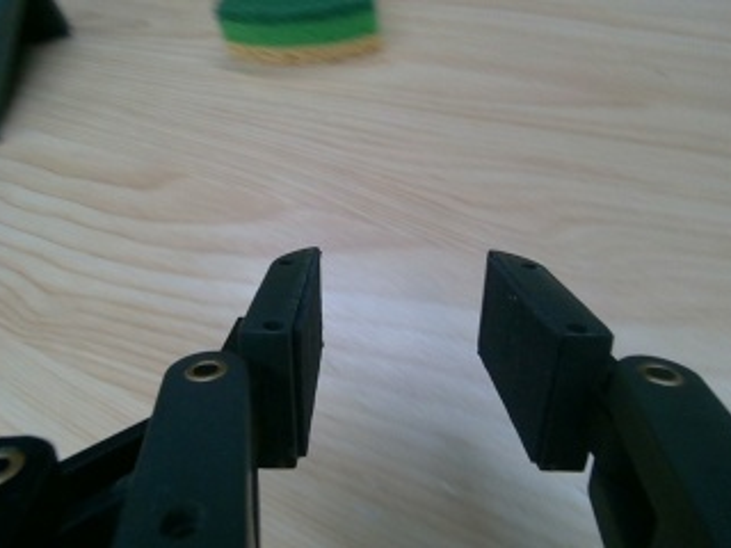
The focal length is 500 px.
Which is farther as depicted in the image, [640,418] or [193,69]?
[193,69]

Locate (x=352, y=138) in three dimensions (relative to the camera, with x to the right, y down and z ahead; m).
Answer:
(-0.005, -0.056, 0.206)

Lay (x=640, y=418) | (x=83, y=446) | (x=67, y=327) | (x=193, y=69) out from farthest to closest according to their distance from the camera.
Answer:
(x=193, y=69) → (x=67, y=327) → (x=83, y=446) → (x=640, y=418)

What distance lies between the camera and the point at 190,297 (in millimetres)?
169

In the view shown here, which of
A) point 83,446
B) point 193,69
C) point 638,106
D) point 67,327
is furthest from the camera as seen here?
point 193,69

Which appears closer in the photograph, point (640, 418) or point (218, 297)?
point (640, 418)

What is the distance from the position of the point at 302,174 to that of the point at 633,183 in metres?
0.12

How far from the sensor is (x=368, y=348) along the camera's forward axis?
15.2 cm

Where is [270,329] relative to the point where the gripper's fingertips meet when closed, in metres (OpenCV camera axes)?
(-0.023, 0.002, -0.036)

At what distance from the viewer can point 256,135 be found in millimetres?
213

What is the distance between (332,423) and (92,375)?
0.08 metres

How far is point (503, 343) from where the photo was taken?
93 mm

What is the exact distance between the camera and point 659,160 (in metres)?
0.18

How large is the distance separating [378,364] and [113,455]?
0.299 feet

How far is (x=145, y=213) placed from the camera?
0.636 feet

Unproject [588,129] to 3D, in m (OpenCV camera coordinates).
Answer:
(0.088, -0.057, 0.195)

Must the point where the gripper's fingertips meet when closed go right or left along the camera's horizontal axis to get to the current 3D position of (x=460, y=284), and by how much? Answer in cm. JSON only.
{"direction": "right", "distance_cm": 2.3}

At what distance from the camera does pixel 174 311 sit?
0.547 ft

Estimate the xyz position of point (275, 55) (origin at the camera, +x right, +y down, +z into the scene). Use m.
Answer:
(-0.043, -0.104, 0.236)

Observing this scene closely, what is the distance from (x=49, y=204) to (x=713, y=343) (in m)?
0.24

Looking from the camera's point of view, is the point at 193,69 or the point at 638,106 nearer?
the point at 638,106

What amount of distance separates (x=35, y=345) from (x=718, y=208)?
23.5 centimetres

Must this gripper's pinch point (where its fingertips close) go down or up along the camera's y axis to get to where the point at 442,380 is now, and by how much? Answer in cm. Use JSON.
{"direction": "down", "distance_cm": 2.4}

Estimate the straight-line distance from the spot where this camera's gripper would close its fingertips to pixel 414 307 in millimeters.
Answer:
46

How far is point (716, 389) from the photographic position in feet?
0.44

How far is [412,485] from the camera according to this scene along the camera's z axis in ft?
0.42

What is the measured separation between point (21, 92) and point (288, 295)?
0.830 feet
